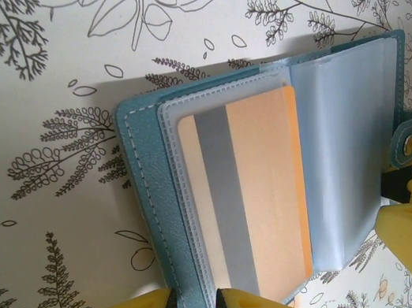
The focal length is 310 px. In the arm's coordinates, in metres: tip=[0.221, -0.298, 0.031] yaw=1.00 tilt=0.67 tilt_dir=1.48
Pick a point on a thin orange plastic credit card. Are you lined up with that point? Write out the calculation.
Thin orange plastic credit card: at (252, 189)
Where the gripper would land if lowered straight down: (185, 292)
Offset right in the picture ≈ 0.027 m
Offset up in the picture ≈ 0.030 m
Picture right, in the arm's axes = (cos(yaw), sin(yaw)) = (cos(1.00), sin(1.00)) = (0.540, 0.841)
Picture up, in the arm's axes = (-sin(yaw), cos(yaw)) = (-0.841, 0.540)
Move = offset right · picture right + offset up · picture up = 0.027 · (0.540, 0.841) + 0.030 · (-0.841, 0.540) = (-0.011, 0.039) m
Goal = tip + move = (0.221, -0.298) + (-0.011, 0.039) = (0.210, -0.259) m
Distance to move = √((-0.011)² + 0.039²) = 0.041 m
Lined up (within 0.02 m)? 0.041 ≥ 0.02, so no
